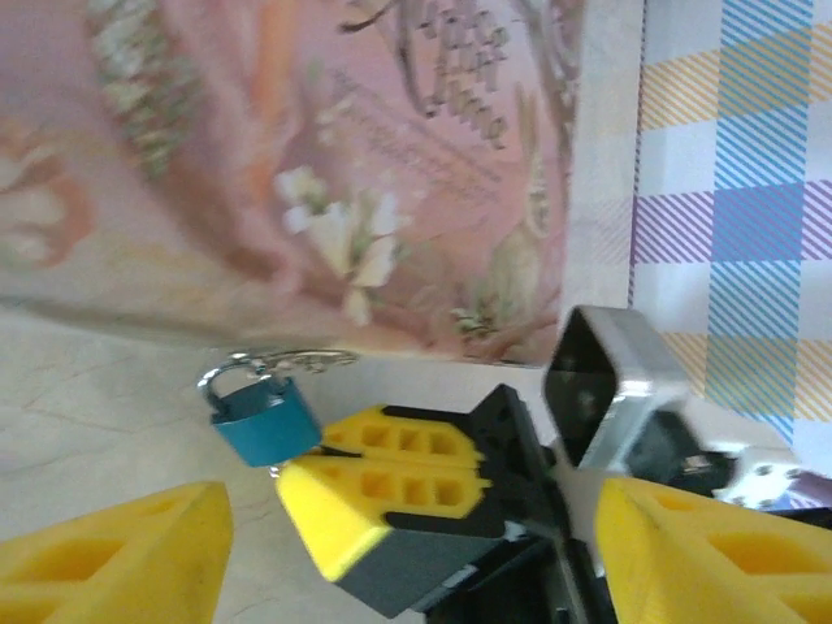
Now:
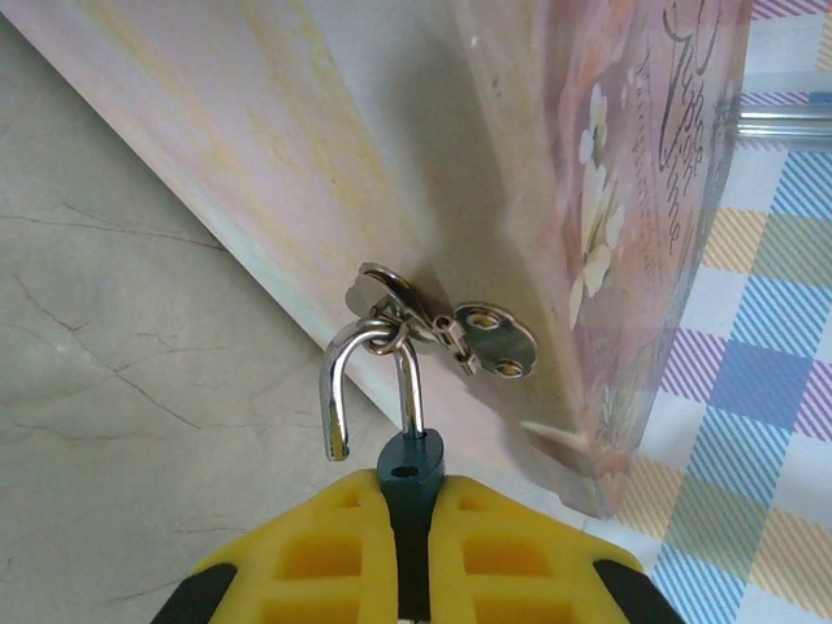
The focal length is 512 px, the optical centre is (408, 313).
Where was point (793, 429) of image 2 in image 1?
[801, 257]
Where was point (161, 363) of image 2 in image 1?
[70, 387]
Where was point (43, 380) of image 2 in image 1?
out of view
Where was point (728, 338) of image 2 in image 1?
[713, 189]
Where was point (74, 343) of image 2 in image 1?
out of view
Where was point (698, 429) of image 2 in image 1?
[709, 288]
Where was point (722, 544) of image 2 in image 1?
[761, 390]
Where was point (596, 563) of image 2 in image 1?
on the gripper
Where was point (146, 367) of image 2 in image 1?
[55, 395]
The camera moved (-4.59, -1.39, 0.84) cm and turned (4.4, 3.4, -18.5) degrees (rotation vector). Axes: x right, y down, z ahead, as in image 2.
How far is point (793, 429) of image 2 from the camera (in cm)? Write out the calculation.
Match in image 1: (801, 257)
Lens distortion: small
With the camera's turn undone = (801, 257) rotated by (-4.4, -3.4, 18.5) degrees = (748, 415)
Parallax in x = 748 - 793 = -45 px
Pixels from centre = 748 - 408 = 340 px
Depth = (focal length * move right - pixels from centre * move ahead) / parallax = (512 * (-4.59) - 340 * 0.84) / (-45) = (-2350.08 - 285.6) / (-45) = -2635.68 / (-45) = 58.6 cm
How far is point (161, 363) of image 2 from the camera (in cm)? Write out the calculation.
Match in image 1: (70, 387)
Lens distortion: small
With the camera's turn undone = (70, 387) rotated by (-4.4, -3.4, 18.5) degrees = (10, 309)
Parallax in x = 10 - 161 = -151 px
Pixels from centre = 10 - 408 = -398 px
Depth = (focal length * move right - pixels from centre * move ahead) / parallax = (512 * (-4.59) - (-398) * 0.84) / (-151) = (-2350.08 - (-334.32)) / (-151) = -2015.76 / (-151) = 13.3 cm
